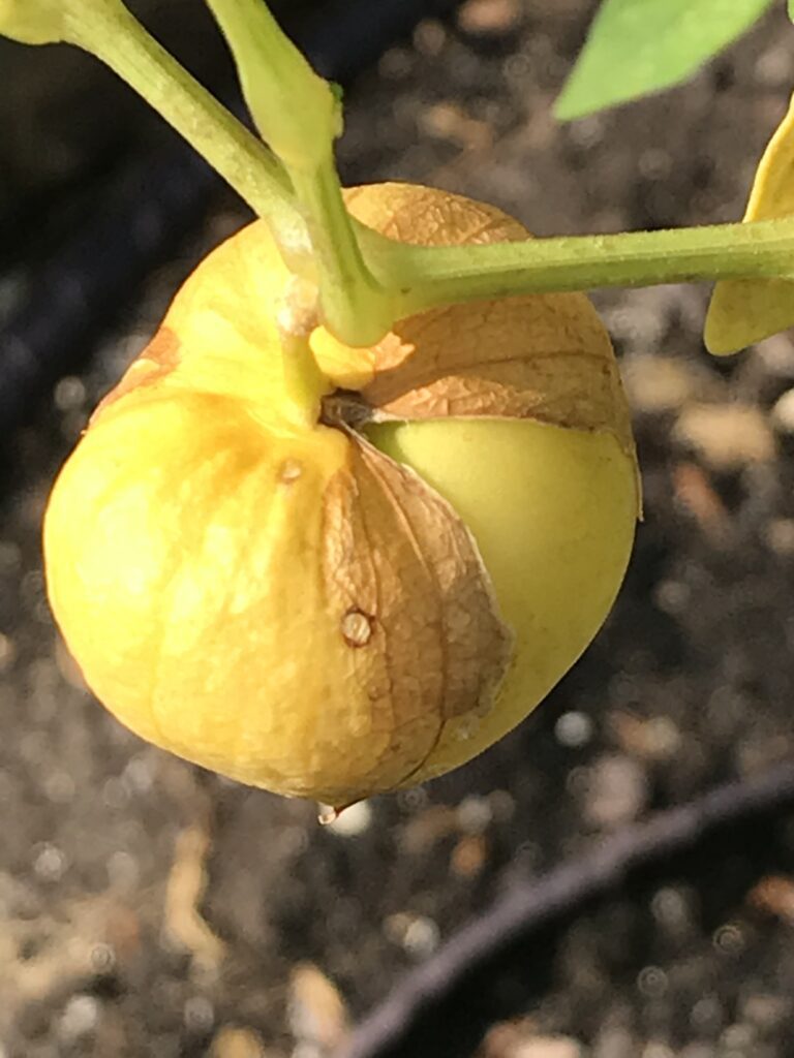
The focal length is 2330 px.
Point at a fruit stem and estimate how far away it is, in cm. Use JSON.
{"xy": [301, 352], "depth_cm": 16.5}
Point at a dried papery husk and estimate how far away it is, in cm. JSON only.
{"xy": [345, 523], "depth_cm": 16.8}
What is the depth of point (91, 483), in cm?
17.1
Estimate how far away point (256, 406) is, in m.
0.173
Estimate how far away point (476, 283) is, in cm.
15.2
